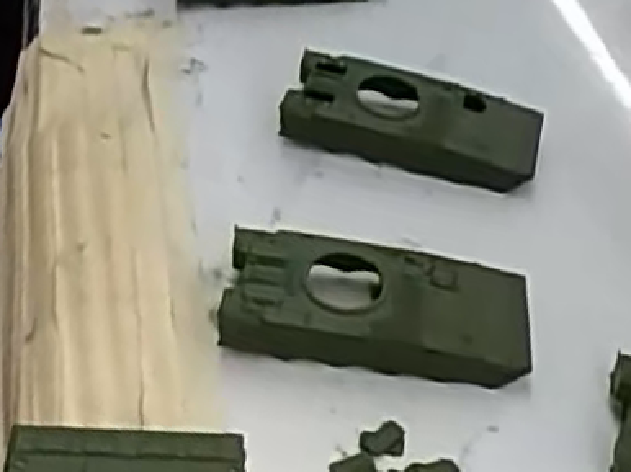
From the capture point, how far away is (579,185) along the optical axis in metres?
0.46

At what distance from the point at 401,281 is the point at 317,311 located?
0.03 metres

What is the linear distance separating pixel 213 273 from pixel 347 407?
79 millimetres

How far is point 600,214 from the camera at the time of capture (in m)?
0.46

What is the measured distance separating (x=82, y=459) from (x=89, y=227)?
8.15 inches

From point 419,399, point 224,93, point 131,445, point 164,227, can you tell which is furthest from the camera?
point 224,93

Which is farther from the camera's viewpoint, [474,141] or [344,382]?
[474,141]

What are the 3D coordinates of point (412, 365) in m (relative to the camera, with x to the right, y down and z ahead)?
(0.033, 0.043, 0.377)

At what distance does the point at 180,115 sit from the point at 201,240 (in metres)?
0.08

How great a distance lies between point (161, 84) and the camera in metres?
0.49

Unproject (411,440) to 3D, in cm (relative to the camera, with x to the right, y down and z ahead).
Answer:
(3.1, 6.6, 36.1)

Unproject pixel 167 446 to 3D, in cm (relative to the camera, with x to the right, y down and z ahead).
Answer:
(-2.9, 4.1, 21.7)

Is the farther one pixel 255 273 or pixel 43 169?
pixel 43 169

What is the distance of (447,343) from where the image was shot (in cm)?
37.4

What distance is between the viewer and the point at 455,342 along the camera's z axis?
0.37m

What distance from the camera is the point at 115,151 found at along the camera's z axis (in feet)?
1.46

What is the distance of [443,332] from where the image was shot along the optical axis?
0.38 meters

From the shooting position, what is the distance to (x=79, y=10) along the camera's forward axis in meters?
0.54

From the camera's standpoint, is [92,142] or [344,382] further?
[92,142]

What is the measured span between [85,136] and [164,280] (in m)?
0.09

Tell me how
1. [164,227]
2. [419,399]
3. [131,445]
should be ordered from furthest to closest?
[164,227] > [419,399] > [131,445]

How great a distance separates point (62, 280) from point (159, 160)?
7.6 centimetres

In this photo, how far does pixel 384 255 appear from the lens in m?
0.40
